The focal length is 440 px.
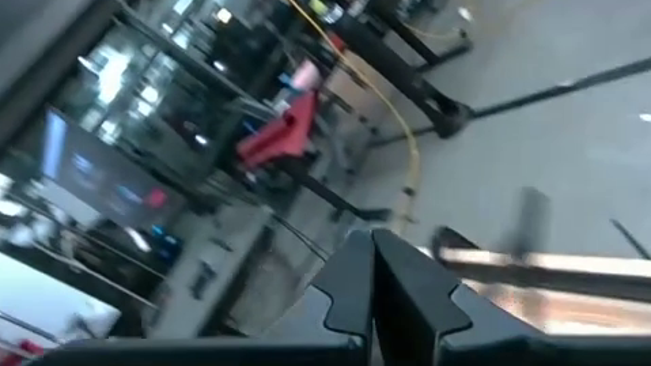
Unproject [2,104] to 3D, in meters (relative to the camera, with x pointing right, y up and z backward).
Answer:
(-2.142, 0.522, -2.935)

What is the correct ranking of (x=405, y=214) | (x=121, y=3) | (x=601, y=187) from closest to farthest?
(x=601, y=187), (x=405, y=214), (x=121, y=3)

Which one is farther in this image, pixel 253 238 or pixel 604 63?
pixel 604 63

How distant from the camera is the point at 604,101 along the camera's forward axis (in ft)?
5.782

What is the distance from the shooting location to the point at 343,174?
3.509 meters

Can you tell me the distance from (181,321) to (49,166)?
56.4 centimetres

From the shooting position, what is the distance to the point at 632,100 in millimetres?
1646

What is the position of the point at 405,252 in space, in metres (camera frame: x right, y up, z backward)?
(0.016, -0.014, -0.090)

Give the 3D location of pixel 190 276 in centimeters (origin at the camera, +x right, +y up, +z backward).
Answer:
(-37.7, -26.3, -125.7)

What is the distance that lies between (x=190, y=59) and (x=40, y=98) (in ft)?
3.584

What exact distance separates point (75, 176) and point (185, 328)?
508 mm

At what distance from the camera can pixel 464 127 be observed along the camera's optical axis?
8.219ft

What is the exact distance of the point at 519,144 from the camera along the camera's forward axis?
2.027 meters

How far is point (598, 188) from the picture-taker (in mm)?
1546

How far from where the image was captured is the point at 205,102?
11.896 feet

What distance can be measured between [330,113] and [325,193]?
3.141ft

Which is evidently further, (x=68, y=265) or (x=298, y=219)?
(x=298, y=219)

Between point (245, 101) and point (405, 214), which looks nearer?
point (405, 214)

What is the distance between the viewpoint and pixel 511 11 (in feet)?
9.289

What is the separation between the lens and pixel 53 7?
3082mm

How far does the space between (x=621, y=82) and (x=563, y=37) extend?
1.978ft

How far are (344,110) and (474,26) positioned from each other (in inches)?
46.72

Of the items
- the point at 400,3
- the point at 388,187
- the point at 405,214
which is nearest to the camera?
the point at 405,214
